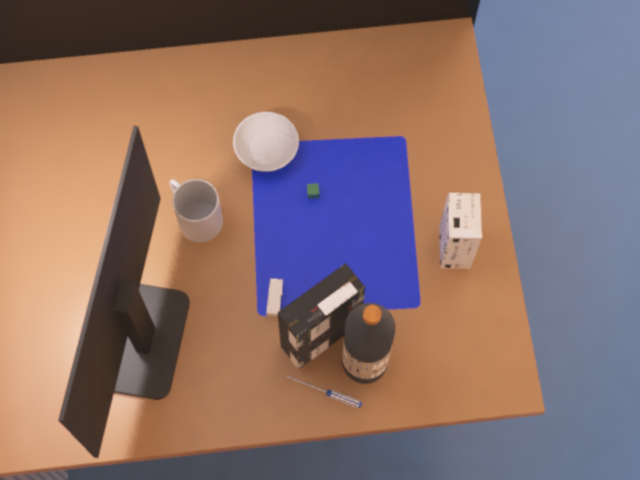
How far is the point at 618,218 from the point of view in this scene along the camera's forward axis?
128.90 inches

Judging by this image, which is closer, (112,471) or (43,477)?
(43,477)

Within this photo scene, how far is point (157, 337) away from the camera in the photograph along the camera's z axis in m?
2.256

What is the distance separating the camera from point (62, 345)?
7.413 ft

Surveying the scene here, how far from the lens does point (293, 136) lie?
2.388 m

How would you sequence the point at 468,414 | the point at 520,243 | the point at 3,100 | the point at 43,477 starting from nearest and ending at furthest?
the point at 468,414 → the point at 3,100 → the point at 43,477 → the point at 520,243

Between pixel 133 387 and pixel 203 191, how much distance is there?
0.405m

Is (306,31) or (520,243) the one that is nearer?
(306,31)

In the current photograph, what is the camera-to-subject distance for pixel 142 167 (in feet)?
6.695

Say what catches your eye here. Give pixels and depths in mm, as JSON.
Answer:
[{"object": "box", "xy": [460, 230], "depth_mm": 2163}, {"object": "monitor", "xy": [124, 313], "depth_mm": 2000}]

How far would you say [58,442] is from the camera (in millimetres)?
2193

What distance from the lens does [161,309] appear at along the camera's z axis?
7.466ft

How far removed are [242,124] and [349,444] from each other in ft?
3.406

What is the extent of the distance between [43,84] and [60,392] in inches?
26.17

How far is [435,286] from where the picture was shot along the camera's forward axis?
2306mm

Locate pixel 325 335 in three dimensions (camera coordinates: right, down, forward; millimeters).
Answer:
(10, 176, 2164)

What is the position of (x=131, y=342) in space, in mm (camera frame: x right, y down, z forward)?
(-351, 191, 2180)

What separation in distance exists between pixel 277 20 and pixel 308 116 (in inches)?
8.31
